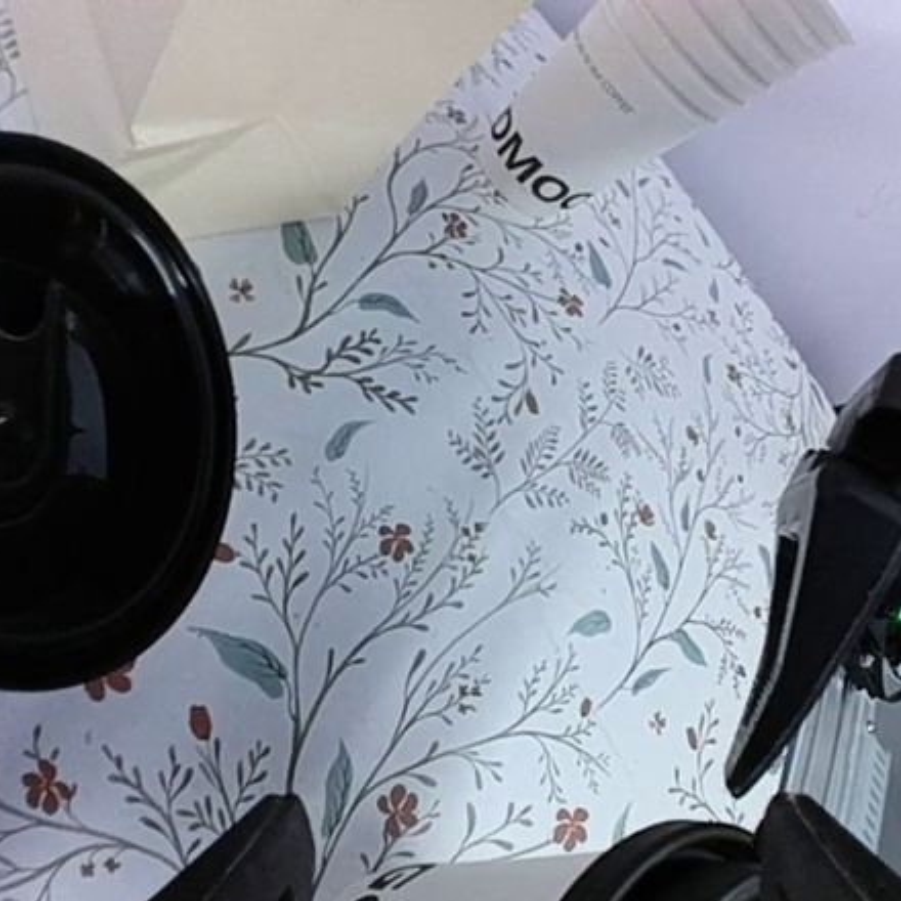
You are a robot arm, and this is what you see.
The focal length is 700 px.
Suppose a robot must pull the cream paper bag at [246, 113], not push it, so it ends up further off-centre in the image. Which side of the cream paper bag at [246, 113] should the gripper hold, left or right?
Answer:
left
In normalised coordinates running from -1 at the left edge to +1 at the right edge, is the cream paper bag at [246, 113]'s horizontal coordinate negative or positive?
Answer:
negative
If the lid at [60, 404] switched sides relative to the gripper, would it end up on the camera's left?
Answer:
no
